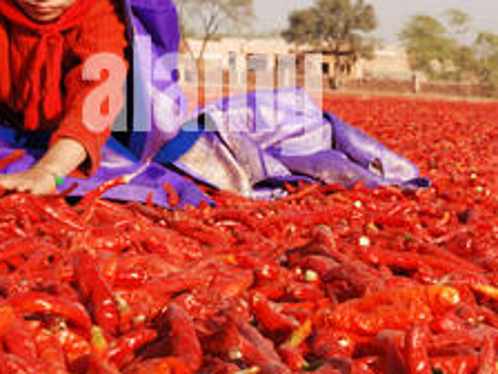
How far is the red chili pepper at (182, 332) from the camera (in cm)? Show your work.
Opposite edges: (176, 301), (192, 371)
Physical size ≈ 21.3 cm
Size in the image = sqrt((192 - 176)^2 + (371 - 301)^2) = 72 px
Focal length ≈ 920 px
Distance from the camera = focal length * physical size / size in the image = 920 * 21.3 / 72 = 272.2 cm
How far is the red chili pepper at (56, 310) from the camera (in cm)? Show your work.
Opposite edges: (10, 299), (91, 319)
Physical size ≈ 26.8 cm
Size in the image = sqrt((91 - 10)^2 + (319 - 299)^2) = 83 px
Distance from the camera = focal length * physical size / size in the image = 920 * 26.8 / 83 = 297.1 cm
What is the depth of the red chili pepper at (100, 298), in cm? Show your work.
Opposite edges: (78, 253), (116, 334)
Physical size ≈ 30.0 cm
Size in the image = sqrt((116 - 78)^2 + (334 - 253)^2) = 89 px
Distance from the camera = focal length * physical size / size in the image = 920 * 30.0 / 89 = 310.1 cm
